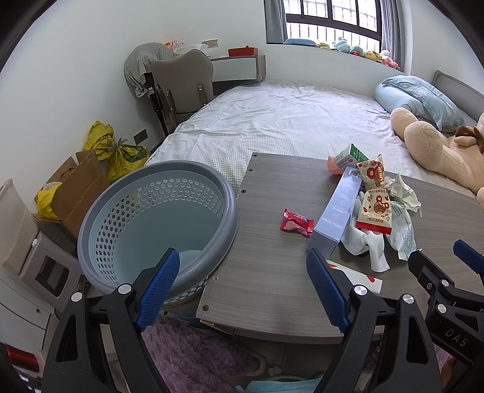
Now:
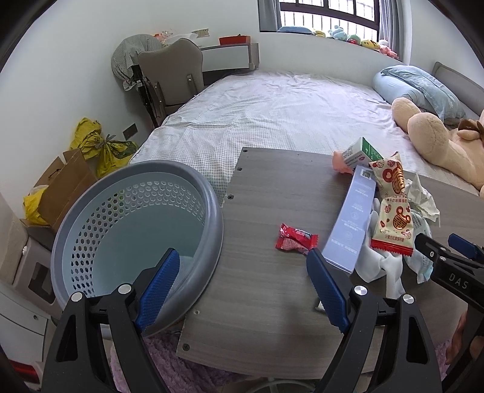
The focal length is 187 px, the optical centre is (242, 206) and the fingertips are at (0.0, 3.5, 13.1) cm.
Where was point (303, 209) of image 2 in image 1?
[303, 202]
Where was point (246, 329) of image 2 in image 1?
[257, 291]
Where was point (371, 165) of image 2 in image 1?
[358, 165]
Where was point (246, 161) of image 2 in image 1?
[255, 164]
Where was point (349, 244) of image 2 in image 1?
[336, 221]
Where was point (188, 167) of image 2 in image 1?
[207, 166]
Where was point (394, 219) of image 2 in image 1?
[374, 206]
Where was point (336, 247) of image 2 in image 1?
[325, 223]
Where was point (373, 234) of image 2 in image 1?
[357, 217]
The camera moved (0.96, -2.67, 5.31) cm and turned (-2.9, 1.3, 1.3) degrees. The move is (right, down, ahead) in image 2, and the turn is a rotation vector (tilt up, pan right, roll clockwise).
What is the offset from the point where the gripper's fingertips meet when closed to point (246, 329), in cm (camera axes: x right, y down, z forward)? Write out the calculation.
In image 1: (257, 291)
Lens distortion: too large to triangulate
Estimated depth: about 13.9 cm
Right of the camera: about 0.4 cm
Down from the camera: about 10.9 cm
From the fingertips = (right, down, depth) - fingertips = (0.4, 10.9, 13.9) - (0.0, 3.5, 13.1) = (0.4, 7.4, 0.8) cm
Between the fingers? no
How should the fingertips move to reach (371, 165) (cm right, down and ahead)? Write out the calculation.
In image 1: (358, 165)
Lens distortion: too large to triangulate
Estimated depth: about 18.0 cm
Right of the camera: about 15.4 cm
Down from the camera: about -4.9 cm
From the fingertips = (right, down, depth) - fingertips = (15.4, -4.9, 18.0) - (0.0, 3.5, 13.1) = (15.4, -8.4, 4.9) cm
Between the fingers? no
